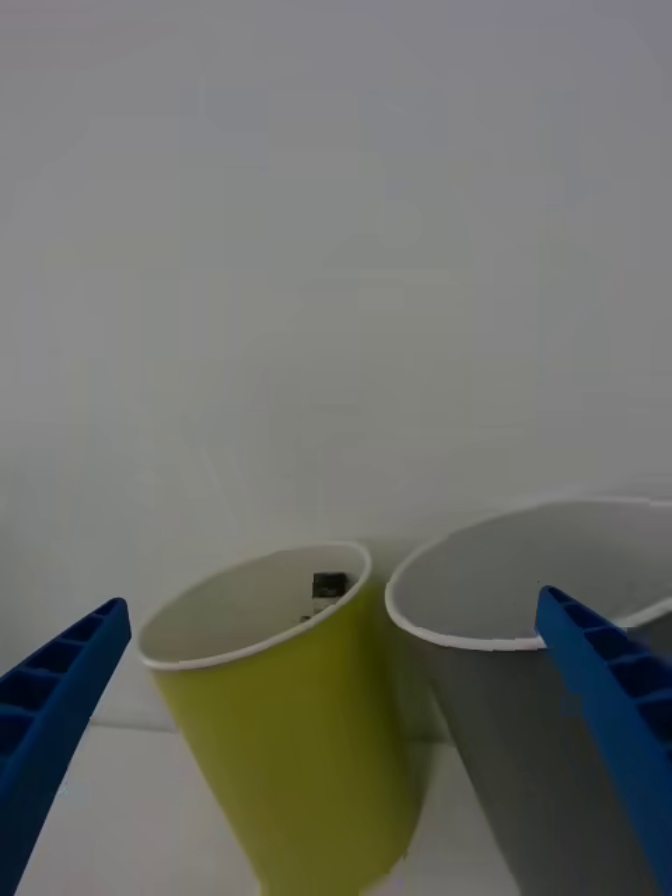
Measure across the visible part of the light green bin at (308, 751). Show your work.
Physical size ≈ 26.8 cm
Edges: (235, 567), (390, 868)
Apparent size = √((390 - 235)² + (868 - 567)²) = 339 px
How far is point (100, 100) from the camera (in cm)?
48.3
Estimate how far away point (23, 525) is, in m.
0.692
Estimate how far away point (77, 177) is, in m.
0.515
